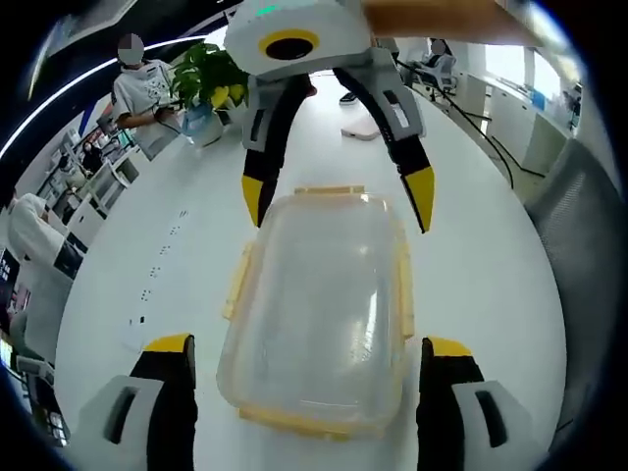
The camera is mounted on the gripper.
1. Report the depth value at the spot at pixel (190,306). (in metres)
0.214 m, roughly.
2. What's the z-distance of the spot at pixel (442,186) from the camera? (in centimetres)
Maybe 25.1 cm.
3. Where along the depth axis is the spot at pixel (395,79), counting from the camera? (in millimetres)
The camera is 91 mm from the spot at pixel (395,79).
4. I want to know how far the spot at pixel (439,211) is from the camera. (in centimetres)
Around 22.6 cm.
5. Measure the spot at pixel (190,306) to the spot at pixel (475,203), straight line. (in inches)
The distance is about 15.7 in.
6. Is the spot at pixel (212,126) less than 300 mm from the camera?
No
